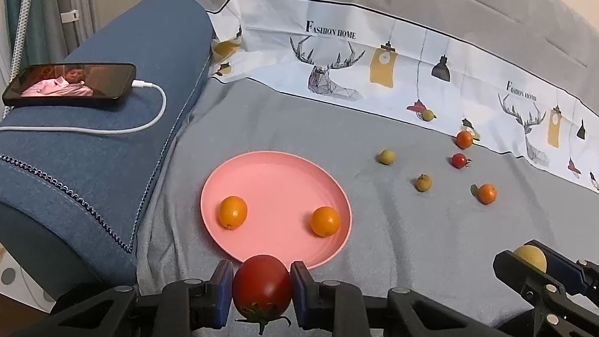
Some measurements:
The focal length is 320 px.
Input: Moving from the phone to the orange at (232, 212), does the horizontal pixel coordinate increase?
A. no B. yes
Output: B
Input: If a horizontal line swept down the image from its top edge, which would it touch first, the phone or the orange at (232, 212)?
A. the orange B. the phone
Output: B
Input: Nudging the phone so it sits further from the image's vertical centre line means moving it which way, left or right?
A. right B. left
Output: B
